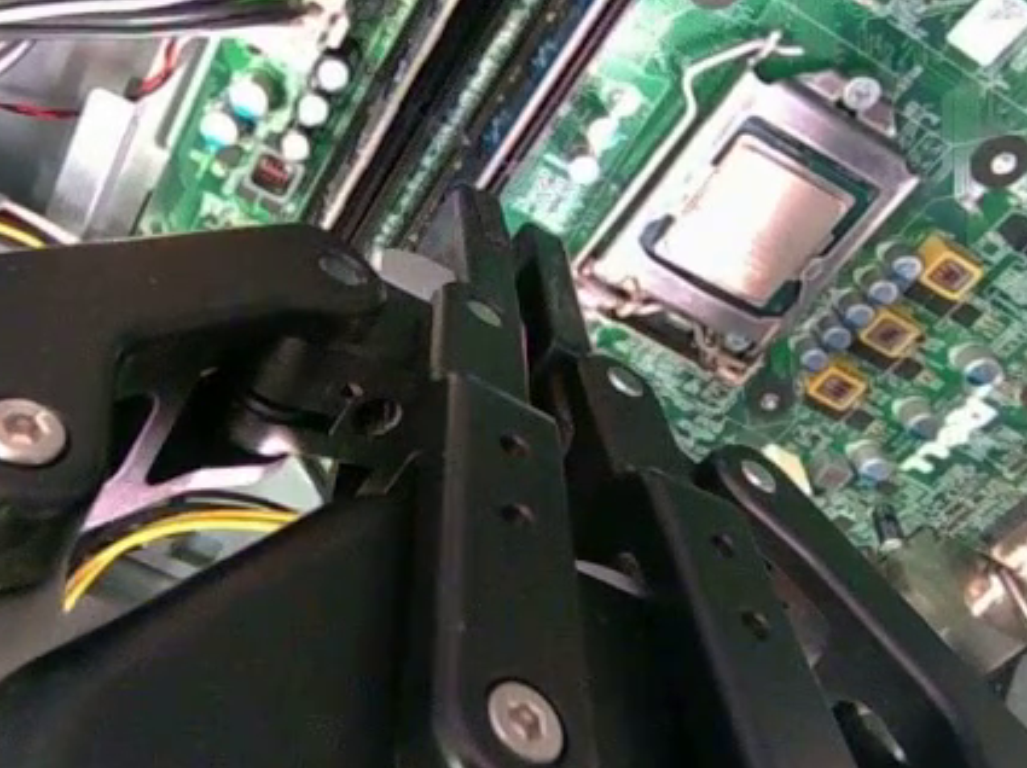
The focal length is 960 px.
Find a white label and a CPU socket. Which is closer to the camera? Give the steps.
White label: at (994, 25), depth ~ 18.6 cm
CPU socket: at (738, 233), depth ~ 20.8 cm
Depths: 18.6 < 20.8
Answer: white label
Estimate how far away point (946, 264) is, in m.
0.209
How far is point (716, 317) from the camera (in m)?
0.221
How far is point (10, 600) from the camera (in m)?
0.073
